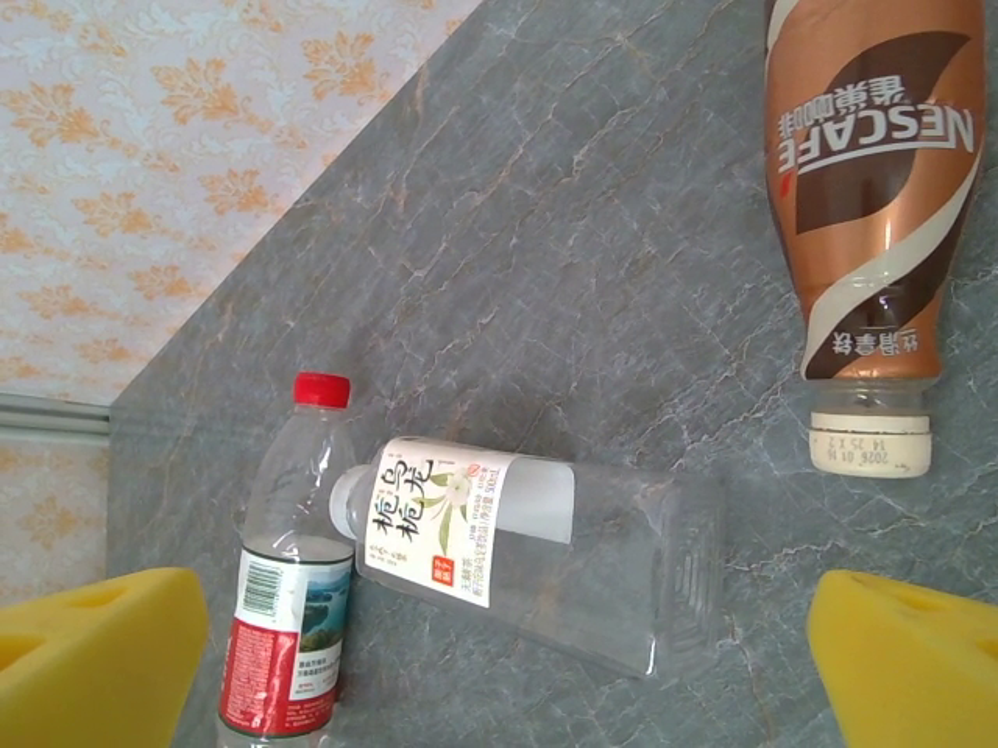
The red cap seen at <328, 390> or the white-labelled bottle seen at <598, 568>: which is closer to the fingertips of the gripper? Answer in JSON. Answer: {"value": "white-labelled bottle"}
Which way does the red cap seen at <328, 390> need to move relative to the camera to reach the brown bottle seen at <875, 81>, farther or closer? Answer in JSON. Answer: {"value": "closer"}
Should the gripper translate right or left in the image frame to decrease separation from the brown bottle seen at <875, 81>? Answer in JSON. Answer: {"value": "right"}
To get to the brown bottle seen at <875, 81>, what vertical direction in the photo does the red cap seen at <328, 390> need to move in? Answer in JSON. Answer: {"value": "up"}
